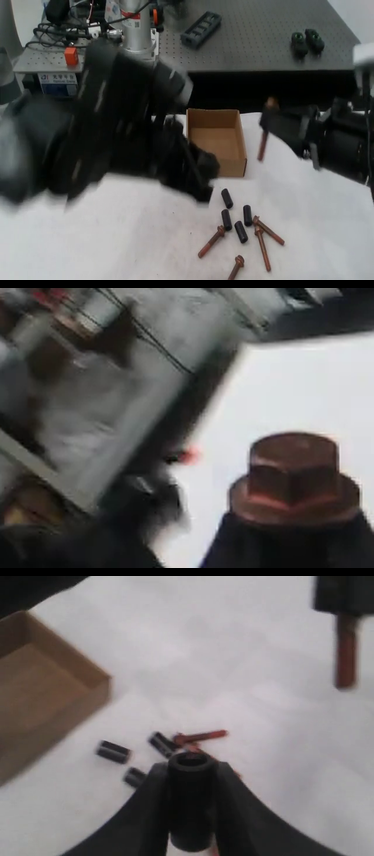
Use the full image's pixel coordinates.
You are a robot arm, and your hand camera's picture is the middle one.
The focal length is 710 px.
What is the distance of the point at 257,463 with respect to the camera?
98 millimetres

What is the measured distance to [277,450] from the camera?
99 millimetres

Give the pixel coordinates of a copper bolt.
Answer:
(294, 476)

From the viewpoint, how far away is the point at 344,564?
0.309 ft

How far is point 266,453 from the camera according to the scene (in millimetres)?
99
